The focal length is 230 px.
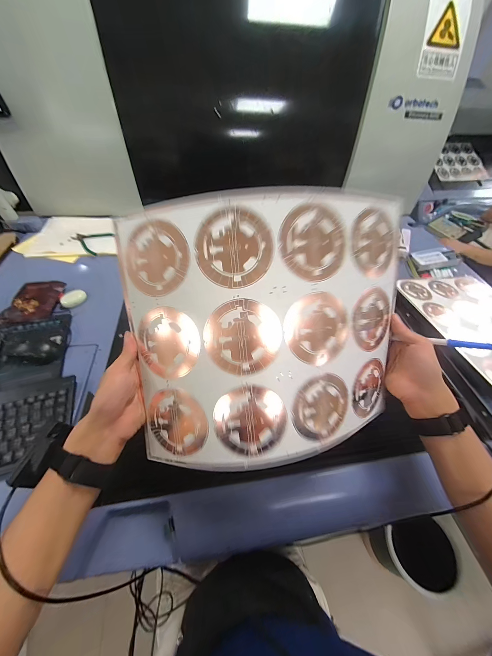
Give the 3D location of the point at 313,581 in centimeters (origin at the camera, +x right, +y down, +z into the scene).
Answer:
(14.0, 52.7, 48.6)

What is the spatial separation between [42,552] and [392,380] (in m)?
0.47

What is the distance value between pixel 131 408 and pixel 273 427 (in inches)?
7.22

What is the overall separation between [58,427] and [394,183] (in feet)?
4.13

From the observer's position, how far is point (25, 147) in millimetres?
691

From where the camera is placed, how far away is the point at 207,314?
0.931 feet

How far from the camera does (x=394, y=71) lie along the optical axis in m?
0.76

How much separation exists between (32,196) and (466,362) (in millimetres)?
1351

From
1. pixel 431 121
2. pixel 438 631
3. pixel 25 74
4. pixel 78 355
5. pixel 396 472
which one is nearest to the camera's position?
pixel 396 472

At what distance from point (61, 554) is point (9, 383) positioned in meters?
0.37

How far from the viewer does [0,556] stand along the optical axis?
22.1cm

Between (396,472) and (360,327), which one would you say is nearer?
(360,327)

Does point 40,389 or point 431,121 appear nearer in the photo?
point 40,389

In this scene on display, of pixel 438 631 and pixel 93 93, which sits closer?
pixel 93 93

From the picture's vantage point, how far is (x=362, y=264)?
0.31 m

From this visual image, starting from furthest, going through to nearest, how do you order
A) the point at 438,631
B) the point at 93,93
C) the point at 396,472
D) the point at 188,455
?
1. the point at 438,631
2. the point at 93,93
3. the point at 396,472
4. the point at 188,455

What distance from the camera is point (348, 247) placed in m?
0.30

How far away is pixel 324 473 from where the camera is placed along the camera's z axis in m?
0.47

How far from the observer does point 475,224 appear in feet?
4.23

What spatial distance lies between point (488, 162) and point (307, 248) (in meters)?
2.63

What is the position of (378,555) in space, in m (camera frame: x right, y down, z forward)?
(0.545, 0.934, 0.961)

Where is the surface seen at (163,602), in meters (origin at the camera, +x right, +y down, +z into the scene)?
(-0.173, 0.574, 0.489)

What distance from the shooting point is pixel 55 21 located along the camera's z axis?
1.972ft
